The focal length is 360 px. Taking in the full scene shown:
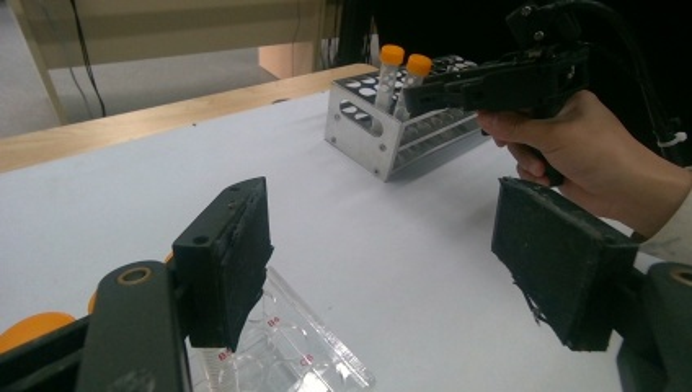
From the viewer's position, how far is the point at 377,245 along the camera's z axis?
0.31m

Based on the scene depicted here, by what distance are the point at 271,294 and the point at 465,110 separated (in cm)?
20.3

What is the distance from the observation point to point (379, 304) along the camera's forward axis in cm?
26.4

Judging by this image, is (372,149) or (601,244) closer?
(601,244)

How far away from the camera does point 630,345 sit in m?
0.07

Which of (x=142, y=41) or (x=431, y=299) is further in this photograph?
(x=142, y=41)

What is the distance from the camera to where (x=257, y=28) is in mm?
1569

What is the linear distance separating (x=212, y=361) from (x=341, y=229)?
182 mm

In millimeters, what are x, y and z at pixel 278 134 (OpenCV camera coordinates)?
(-81, -74, 426)

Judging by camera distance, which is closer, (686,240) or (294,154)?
(686,240)

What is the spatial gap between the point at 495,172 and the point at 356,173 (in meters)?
0.17

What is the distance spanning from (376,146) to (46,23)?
1362 mm

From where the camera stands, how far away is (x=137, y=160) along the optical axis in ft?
1.16

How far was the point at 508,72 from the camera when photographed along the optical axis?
254mm

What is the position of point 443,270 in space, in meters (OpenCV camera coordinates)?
(0.082, 0.062, 0.298)

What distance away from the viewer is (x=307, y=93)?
22.37 inches

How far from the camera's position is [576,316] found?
72mm
